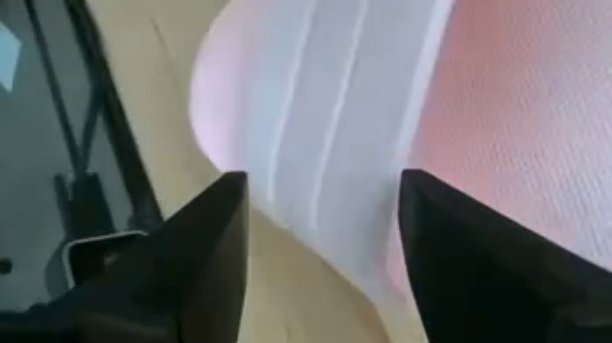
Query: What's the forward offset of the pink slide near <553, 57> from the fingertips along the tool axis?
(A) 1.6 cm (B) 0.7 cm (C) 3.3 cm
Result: (C) 3.3 cm
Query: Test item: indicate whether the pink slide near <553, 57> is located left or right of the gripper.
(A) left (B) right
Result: (B) right
